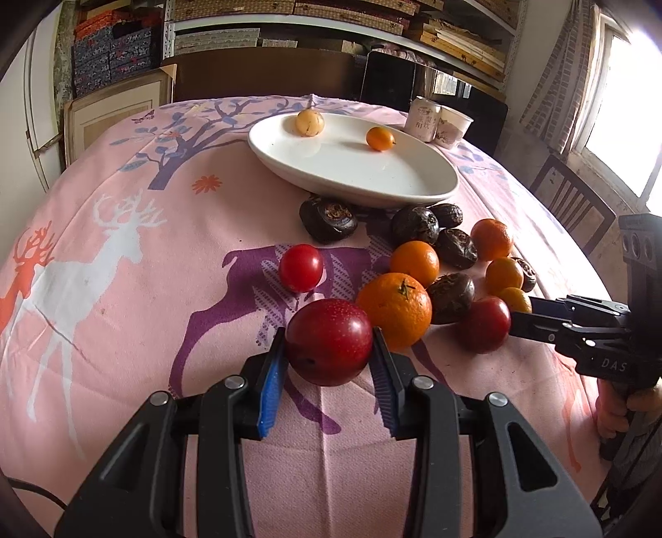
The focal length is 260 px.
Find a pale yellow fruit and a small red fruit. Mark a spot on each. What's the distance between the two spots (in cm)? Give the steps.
Pale yellow fruit: at (309, 120), depth: about 30.9 cm
Small red fruit: at (329, 335), depth: about 9.5 cm
Difference across the image: about 23.7 cm
Depth difference = 30.9 - 9.5 = 21.4 cm
Total distance = sqrt(difference across the image^2 + depth difference^2) = sqrt(23.7^2 + 21.4^2) = 31.9 cm
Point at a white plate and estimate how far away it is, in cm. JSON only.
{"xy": [332, 163], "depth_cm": 28.3}
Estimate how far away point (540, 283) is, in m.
0.219
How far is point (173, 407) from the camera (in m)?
0.063
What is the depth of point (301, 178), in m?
0.199
